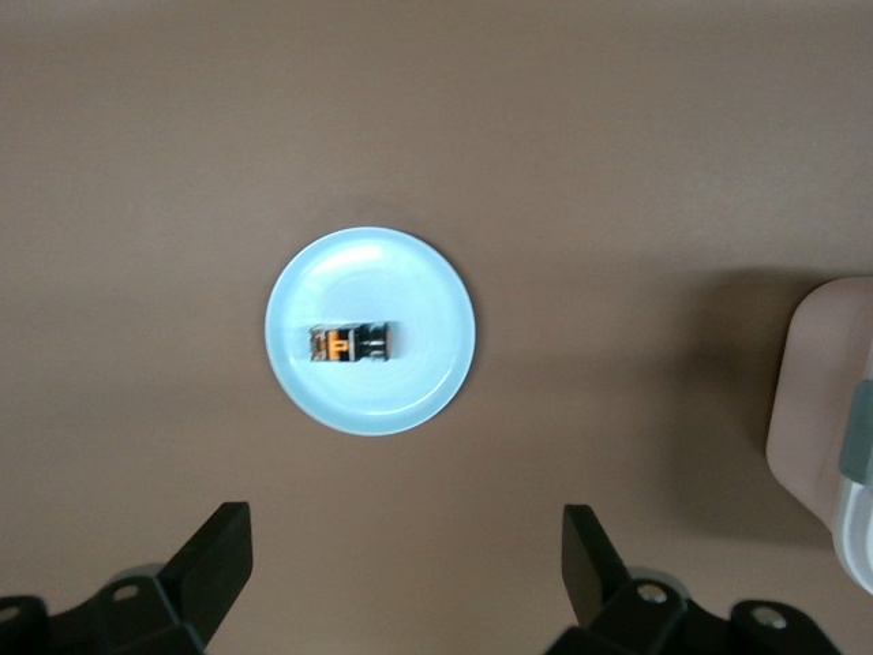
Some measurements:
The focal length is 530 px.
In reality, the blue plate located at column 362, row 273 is 19 cm wide.
